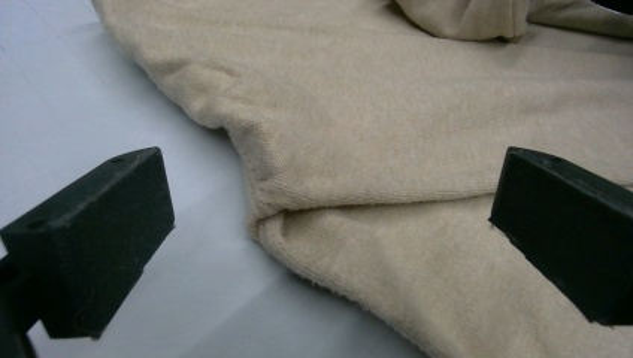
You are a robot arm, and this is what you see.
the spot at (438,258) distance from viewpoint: 0.140 meters
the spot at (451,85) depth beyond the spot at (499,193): 0.119 meters
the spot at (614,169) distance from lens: 0.183 meters
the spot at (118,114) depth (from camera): 0.176 meters
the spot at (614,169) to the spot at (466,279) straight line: 0.127 meters
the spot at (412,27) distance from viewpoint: 0.271 meters
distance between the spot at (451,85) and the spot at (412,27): 0.095 meters
